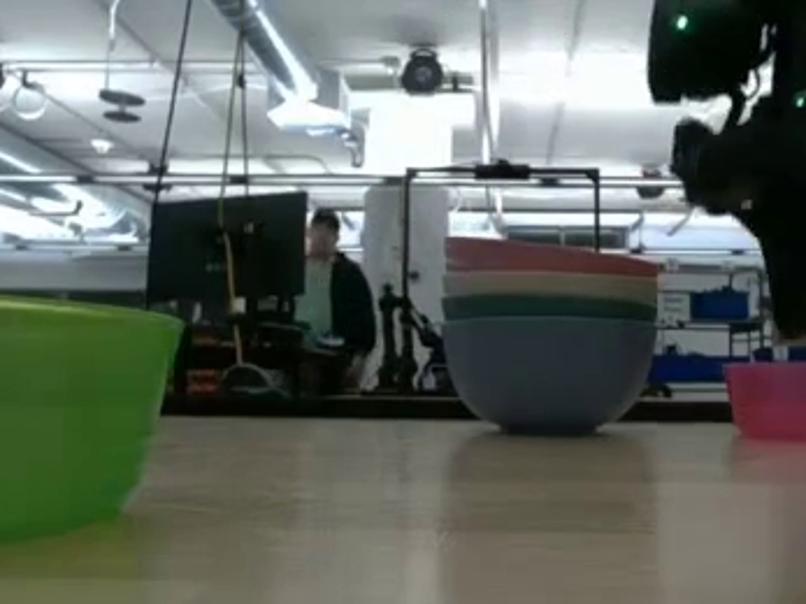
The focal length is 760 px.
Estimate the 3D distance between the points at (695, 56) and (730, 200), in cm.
9.7
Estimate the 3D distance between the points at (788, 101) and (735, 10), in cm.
6.3
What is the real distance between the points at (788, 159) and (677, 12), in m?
0.143
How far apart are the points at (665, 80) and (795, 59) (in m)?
0.077
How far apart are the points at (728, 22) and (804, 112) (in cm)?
7.1
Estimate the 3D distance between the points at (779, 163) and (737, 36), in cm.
11.9
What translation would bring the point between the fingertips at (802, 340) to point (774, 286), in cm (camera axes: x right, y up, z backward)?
-2.1, 3.1, 1.4
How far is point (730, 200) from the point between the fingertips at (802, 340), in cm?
10.8
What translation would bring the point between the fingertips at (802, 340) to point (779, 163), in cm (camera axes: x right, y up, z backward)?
-4.0, 8.9, 7.4
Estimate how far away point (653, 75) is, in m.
0.473
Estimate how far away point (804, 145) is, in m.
0.364
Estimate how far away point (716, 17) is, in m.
0.449
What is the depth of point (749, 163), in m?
0.378
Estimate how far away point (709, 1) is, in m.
0.455
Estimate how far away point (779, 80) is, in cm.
44.7
